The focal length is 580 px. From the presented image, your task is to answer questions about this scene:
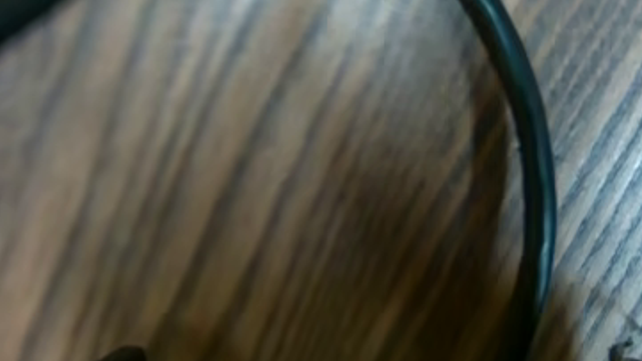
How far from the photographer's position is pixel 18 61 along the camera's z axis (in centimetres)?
10.4

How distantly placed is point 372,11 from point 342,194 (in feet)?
0.10

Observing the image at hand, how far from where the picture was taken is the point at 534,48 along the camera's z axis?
3.49 inches

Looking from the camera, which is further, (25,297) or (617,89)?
(25,297)

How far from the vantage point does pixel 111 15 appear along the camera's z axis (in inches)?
3.92

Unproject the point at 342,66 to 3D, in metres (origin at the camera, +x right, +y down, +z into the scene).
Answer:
(0.004, -0.019, 0.095)

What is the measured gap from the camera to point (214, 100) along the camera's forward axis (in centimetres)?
9.9

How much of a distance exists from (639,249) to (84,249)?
9.7cm

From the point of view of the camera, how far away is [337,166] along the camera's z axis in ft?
0.32

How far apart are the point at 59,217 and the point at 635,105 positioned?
0.331ft

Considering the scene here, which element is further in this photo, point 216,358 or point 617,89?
point 216,358

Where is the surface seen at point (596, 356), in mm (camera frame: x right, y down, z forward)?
(49, 31, 97)

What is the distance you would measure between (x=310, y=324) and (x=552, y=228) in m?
0.05

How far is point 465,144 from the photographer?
0.307ft

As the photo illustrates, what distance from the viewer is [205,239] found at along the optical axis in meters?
0.10

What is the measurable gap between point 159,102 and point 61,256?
35mm

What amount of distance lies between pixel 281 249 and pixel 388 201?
21 millimetres

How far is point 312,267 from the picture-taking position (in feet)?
0.34

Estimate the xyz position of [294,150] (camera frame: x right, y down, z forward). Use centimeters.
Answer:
(-0.4, -0.5, 9.9)

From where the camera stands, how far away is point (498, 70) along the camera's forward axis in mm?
90
